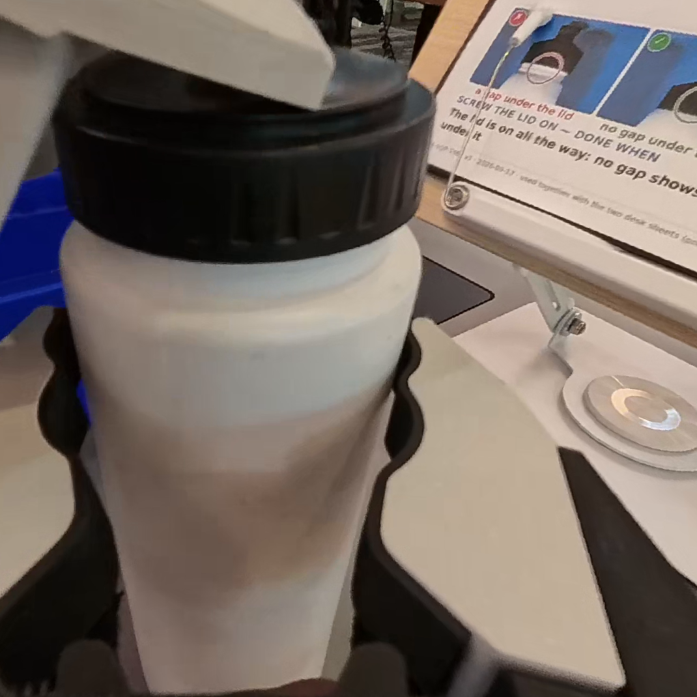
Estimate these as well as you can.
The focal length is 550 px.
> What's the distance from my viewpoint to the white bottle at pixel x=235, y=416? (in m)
0.093 m
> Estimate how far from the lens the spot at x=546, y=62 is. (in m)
0.277 m
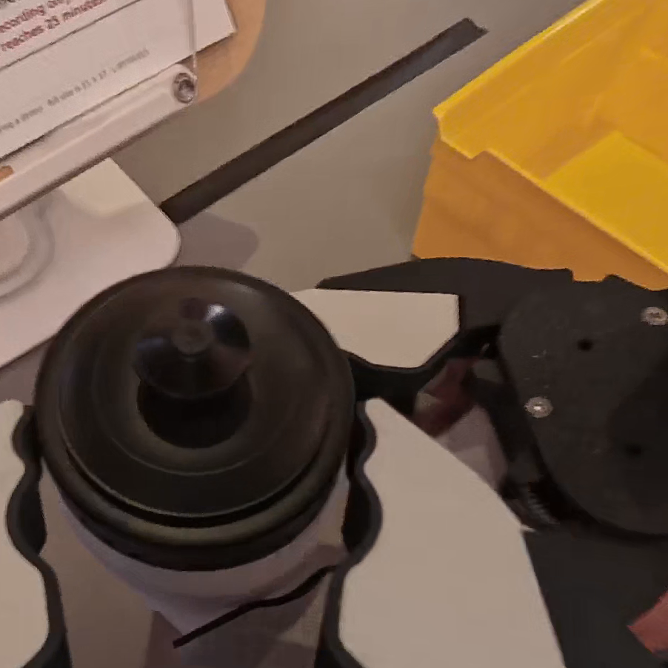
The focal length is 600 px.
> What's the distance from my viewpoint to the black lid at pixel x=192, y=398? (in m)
0.102 m
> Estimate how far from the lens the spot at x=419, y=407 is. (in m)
0.208 m
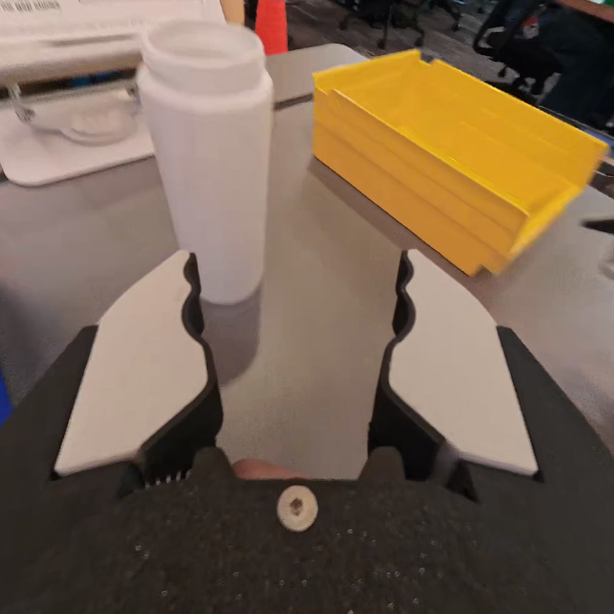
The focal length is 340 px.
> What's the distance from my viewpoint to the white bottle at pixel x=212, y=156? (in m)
0.182 m
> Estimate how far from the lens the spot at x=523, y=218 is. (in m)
0.282 m
